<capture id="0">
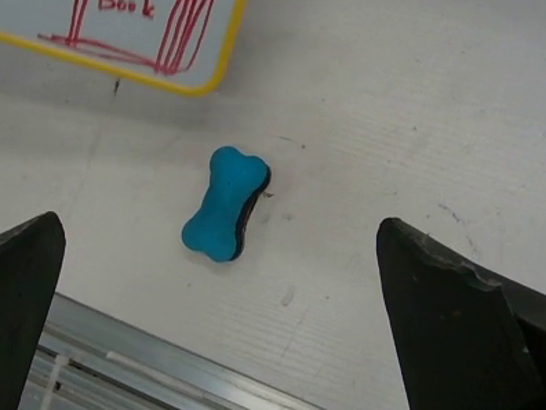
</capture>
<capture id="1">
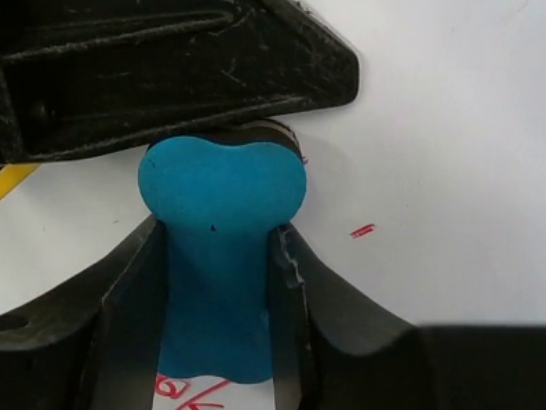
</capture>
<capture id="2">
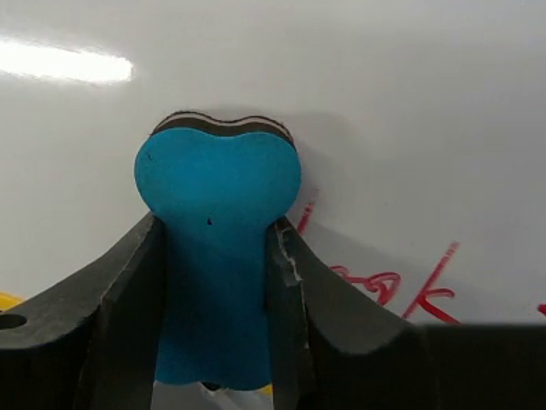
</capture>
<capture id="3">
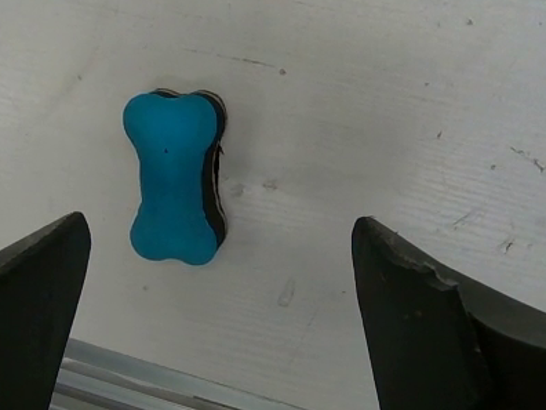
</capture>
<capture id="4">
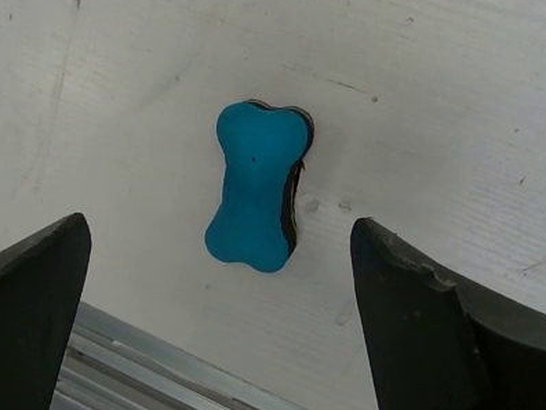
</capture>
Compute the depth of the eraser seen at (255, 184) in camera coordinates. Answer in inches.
9.0 in
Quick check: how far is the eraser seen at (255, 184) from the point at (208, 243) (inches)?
1.4 in
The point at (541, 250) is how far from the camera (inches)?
9.0 in
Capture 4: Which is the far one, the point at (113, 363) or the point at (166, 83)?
the point at (113, 363)
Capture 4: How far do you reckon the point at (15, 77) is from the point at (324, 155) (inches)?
6.5 in
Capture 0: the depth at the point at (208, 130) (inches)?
14.9 in
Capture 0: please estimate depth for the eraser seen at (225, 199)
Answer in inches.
13.8 in
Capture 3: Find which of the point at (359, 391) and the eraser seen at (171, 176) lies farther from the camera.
the point at (359, 391)
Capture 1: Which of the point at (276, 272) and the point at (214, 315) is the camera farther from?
the point at (214, 315)
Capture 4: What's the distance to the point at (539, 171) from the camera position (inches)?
8.7 in
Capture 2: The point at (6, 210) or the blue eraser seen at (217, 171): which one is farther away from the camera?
the point at (6, 210)
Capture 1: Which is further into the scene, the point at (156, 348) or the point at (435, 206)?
the point at (435, 206)
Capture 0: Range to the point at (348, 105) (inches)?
14.2 in
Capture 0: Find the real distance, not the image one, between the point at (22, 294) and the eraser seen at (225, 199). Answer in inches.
9.1 in
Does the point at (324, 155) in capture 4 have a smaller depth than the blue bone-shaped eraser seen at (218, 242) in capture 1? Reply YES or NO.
NO
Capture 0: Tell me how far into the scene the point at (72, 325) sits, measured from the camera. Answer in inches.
15.3 in
